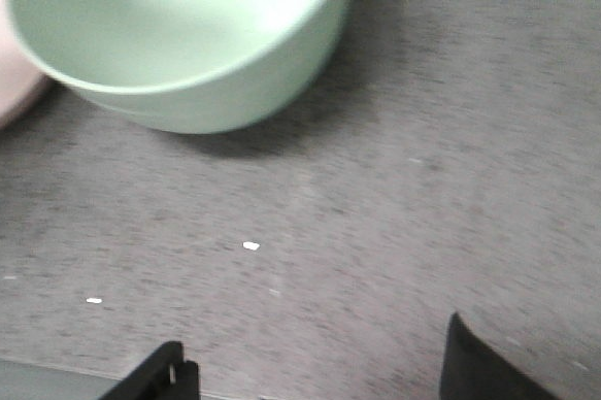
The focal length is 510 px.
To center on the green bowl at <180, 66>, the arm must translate left.
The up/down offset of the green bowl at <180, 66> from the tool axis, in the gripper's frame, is 57 millimeters up.
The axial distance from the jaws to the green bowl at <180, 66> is 270 millimeters.
